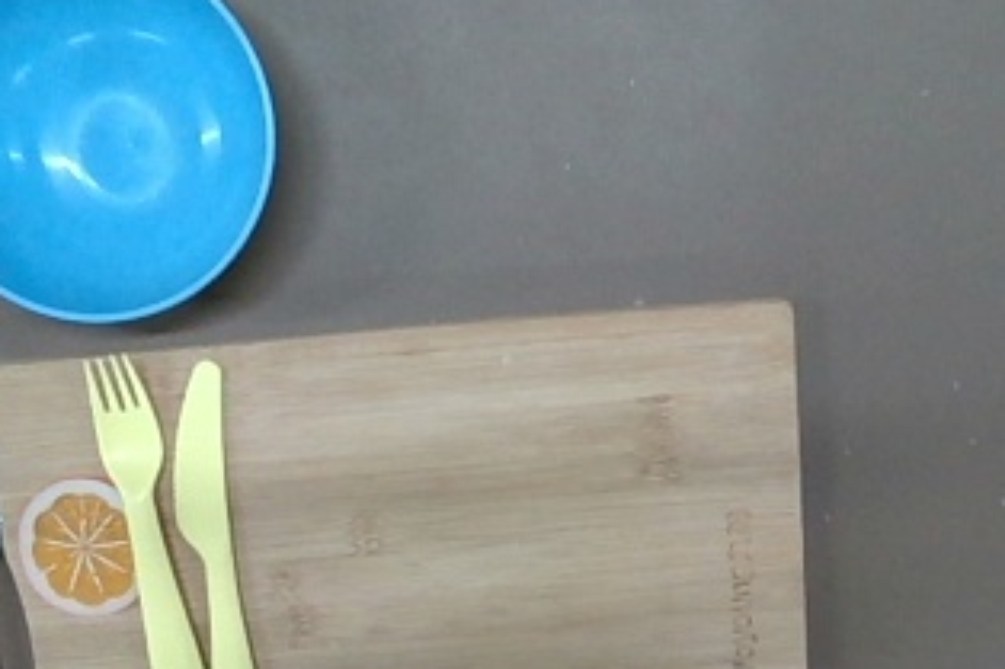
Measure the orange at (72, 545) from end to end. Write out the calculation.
Actual size ~ 5.6 cm
Opposite edges: (60, 481), (86, 613)
Apparent size = sqrt((86 - 60)**2 + (613 - 481)**2) = 135 px
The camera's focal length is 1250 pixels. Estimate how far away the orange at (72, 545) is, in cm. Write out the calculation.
Distance from the camera = focal length * actual size / apparent size = 1250 * 5.6 / 135 = 51.9 cm
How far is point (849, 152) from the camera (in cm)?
49.4
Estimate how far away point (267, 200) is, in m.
0.50
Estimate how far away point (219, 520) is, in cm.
50.7
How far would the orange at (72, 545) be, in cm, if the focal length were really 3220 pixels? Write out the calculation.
Distance from the camera = focal length * actual size / apparent size = 3220 * 5.6 / 135 = 133.6 cm
